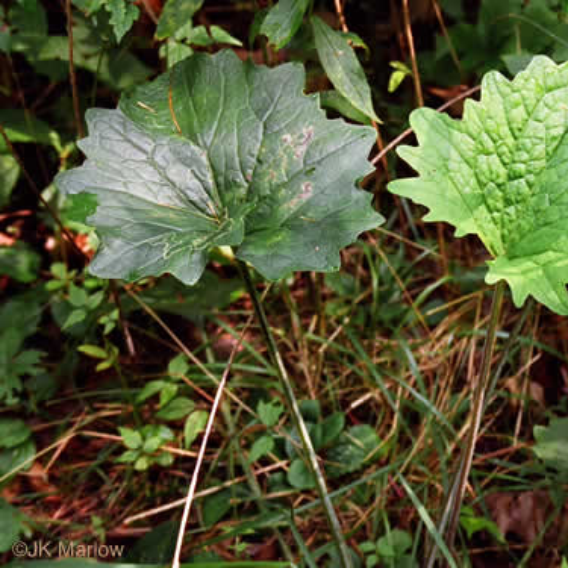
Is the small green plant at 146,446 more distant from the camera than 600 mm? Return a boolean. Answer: True
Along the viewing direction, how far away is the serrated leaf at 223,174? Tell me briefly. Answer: Around 594 mm.
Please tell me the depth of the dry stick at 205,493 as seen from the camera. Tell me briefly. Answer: Roughly 690 mm from the viewpoint.
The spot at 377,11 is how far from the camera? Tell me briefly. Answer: Roughly 910 mm.
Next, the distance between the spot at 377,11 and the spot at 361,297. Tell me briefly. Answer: They're about 280 mm apart.
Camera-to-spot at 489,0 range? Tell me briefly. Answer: I'd estimate 796 mm.
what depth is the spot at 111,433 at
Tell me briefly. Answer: About 762 mm.
